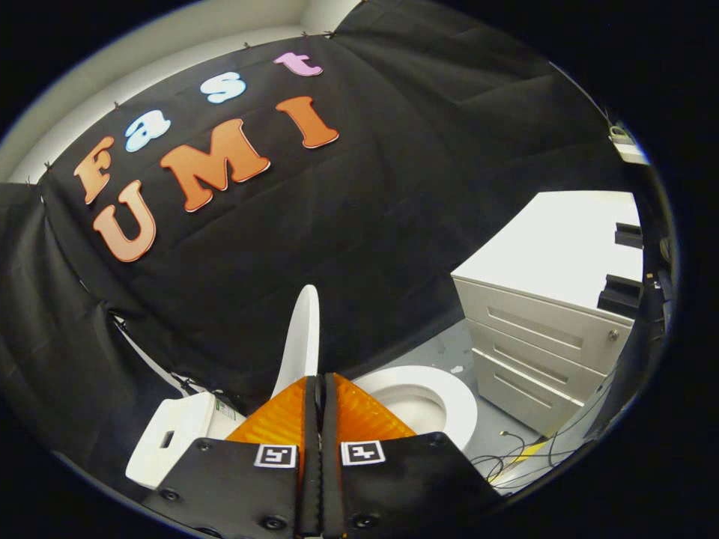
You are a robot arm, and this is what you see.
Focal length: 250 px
Q: distance camera the point at (475, 210)
Answer in cm.
A: 116.3 cm
Q: between the white tank @ (174, 438) and the point at (414, 107) which is further from camera
A: the point at (414, 107)
Q: Can you tell me which is farther away, the point at (410, 172) or the point at (460, 415)?
A: the point at (410, 172)
Q: How far does the point at (300, 103) lie from the point of view of this shot? Answer in cm.
A: 85.8 cm
